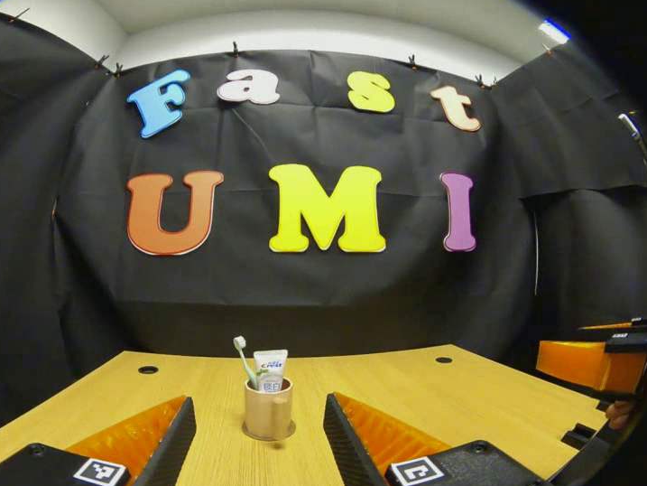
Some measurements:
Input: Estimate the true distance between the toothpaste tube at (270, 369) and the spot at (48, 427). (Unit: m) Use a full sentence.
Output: The distance separating the toothpaste tube at (270, 369) and the spot at (48, 427) is roughly 0.388 m.
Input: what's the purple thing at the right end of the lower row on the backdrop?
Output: It's a letter I.
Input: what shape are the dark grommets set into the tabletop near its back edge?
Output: Round
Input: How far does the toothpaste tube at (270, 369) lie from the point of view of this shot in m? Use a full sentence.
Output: From where the picture was taken, the toothpaste tube at (270, 369) is about 0.346 m away.
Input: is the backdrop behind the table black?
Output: Yes, it's black.
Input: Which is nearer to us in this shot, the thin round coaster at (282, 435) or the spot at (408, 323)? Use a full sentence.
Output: Of the thin round coaster at (282, 435) and the spot at (408, 323), the lower depth value goes to the thin round coaster at (282, 435).
